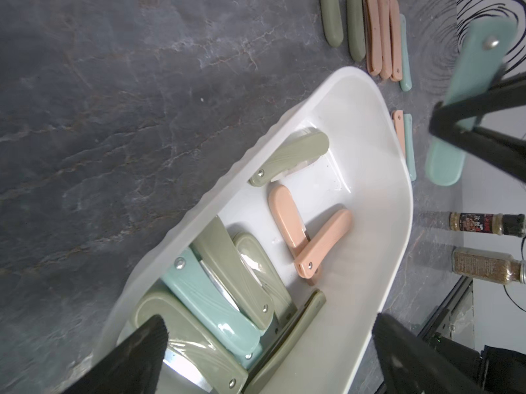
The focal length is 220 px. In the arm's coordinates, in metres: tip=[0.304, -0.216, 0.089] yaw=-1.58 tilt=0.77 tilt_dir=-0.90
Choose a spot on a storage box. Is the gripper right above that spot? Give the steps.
Storage box: at (375, 191)
Where the gripper would land: (211, 281)
Error right in the image ≈ 0.176 m
Error up in the image ≈ 0.057 m
Image right, in the arm's axes = (cos(yaw), sin(yaw)) = (cos(-1.58), sin(-1.58)) = (-0.009, -1.000)
Image up, in the arm's axes = (-sin(yaw), cos(yaw)) = (1.000, -0.009)
Move = error right * image right + error up * image up = 0.176 * (-0.009, -1.000) + 0.057 * (1.000, -0.009) = (0.055, -0.177) m
Target = tip + move = (0.304, -0.216) + (0.055, -0.177) = (0.359, -0.393) m
Length of the move = sqrt(0.055^2 + (-0.177)^2) = 0.185 m
Lined up (within 0.02 m)? 0.185 >= 0.02, so no
